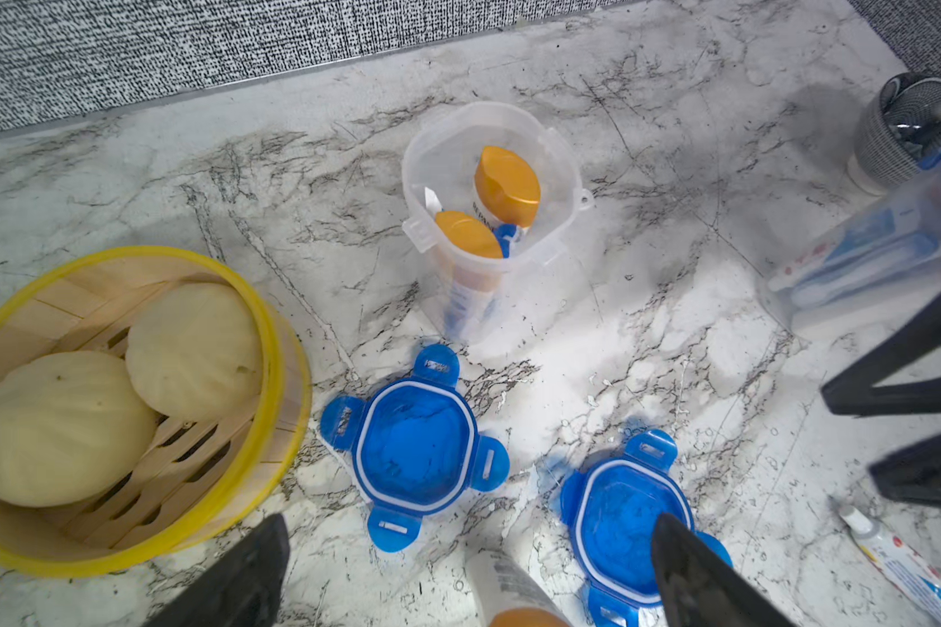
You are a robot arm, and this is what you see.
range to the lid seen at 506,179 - 18.9 centimetres.
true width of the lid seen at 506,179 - 3.5 centimetres.
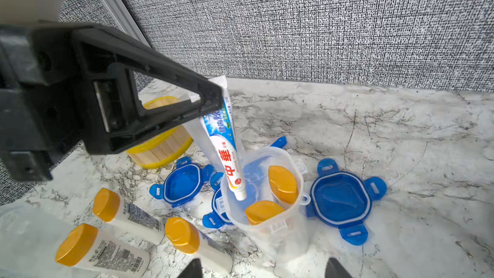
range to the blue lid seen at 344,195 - 30.9 centimetres.
